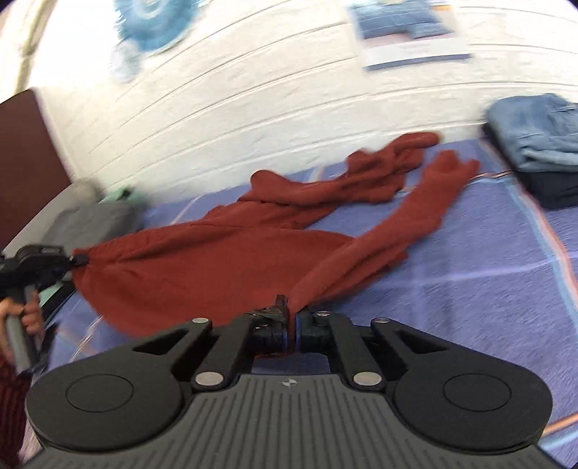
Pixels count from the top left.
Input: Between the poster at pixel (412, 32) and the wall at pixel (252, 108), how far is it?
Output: roughly 34.2 centimetres
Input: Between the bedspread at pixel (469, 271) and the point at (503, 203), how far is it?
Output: roughly 11.4 centimetres
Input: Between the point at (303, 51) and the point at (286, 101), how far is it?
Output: roughly 10.7 centimetres
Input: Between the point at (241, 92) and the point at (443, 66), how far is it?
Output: roughly 38.7 centimetres
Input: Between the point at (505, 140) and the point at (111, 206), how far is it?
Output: roughly 77.1 centimetres
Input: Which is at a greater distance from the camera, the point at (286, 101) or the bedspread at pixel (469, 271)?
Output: the point at (286, 101)
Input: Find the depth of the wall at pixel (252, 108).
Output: roughly 48.6 centimetres
